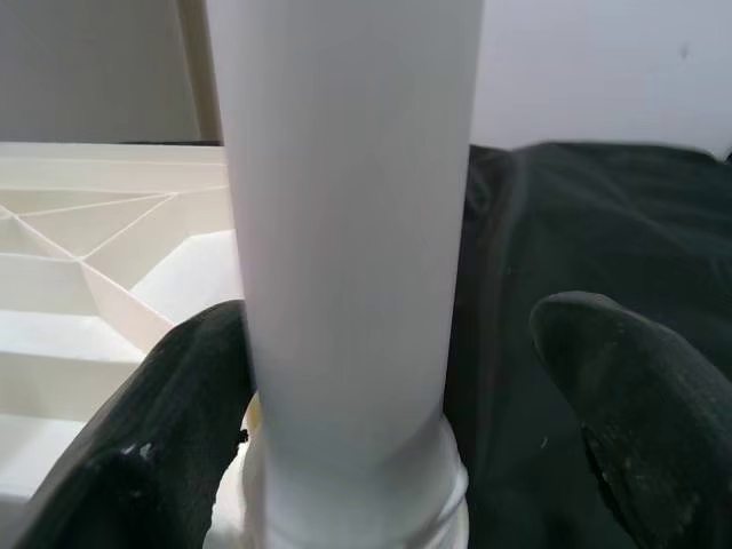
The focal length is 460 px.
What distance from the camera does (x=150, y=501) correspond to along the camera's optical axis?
0.057 m

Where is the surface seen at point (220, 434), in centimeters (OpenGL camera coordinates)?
(-2.3, -2.6, -7.3)

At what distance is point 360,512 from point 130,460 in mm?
43

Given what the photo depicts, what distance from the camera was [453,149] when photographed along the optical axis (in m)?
0.061

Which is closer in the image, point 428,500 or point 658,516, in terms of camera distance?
point 658,516

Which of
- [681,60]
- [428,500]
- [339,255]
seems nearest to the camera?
[339,255]

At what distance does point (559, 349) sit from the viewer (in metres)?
0.089

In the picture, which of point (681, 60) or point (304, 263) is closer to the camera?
point (304, 263)

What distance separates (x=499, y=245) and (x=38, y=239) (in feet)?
0.895

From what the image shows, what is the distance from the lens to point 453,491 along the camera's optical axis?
93mm

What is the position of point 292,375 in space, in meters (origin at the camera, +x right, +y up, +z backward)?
(-0.011, -0.016, -0.071)

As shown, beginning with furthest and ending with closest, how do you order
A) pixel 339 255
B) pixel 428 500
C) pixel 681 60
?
1. pixel 681 60
2. pixel 428 500
3. pixel 339 255

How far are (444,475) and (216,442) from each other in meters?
0.045

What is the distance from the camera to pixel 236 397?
0.260 ft

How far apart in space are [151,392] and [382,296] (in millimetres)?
34

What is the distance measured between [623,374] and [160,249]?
28.5cm

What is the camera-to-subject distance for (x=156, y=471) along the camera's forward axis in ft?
0.188

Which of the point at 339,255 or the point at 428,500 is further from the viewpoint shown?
the point at 428,500

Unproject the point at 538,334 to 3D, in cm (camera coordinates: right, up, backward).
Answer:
(3.6, -1.4, -9.7)

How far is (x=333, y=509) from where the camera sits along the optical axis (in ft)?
0.271

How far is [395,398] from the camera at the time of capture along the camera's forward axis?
0.242 feet

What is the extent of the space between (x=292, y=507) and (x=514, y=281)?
0.626 ft

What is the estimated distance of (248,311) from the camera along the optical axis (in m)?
0.073
